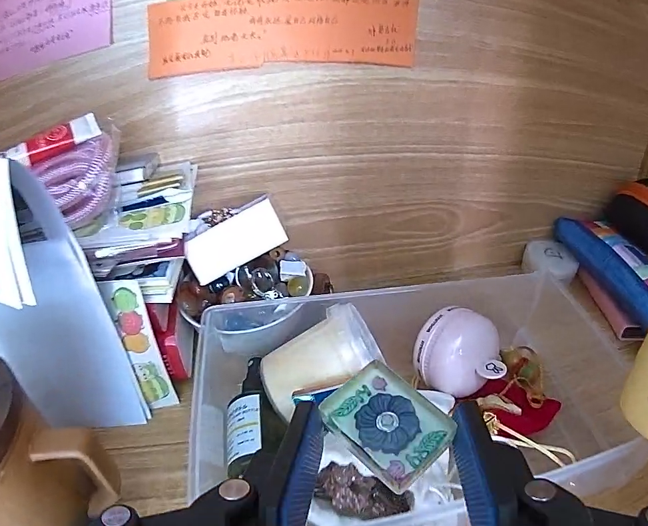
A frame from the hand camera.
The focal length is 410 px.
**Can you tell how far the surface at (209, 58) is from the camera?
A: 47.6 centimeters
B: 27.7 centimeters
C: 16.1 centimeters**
B: 27.7 centimeters

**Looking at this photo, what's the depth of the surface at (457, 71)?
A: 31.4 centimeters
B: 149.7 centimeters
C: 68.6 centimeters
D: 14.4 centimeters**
A: 31.4 centimeters

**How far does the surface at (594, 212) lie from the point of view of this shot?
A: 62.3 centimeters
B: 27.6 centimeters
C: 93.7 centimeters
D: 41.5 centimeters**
D: 41.5 centimeters

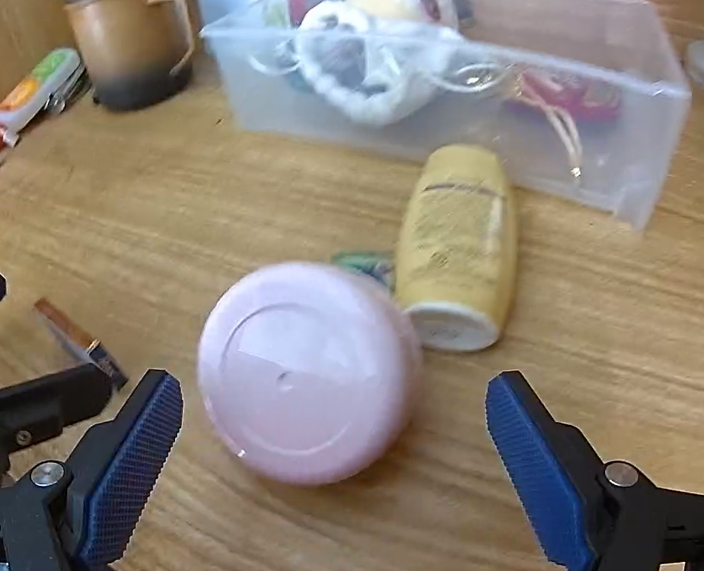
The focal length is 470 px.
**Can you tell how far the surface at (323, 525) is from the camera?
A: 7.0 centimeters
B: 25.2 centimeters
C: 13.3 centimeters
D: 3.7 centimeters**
C: 13.3 centimeters

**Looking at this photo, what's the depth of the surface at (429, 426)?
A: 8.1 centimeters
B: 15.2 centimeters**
B: 15.2 centimeters

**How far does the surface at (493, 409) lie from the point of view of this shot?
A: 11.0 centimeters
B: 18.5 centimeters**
A: 11.0 centimeters

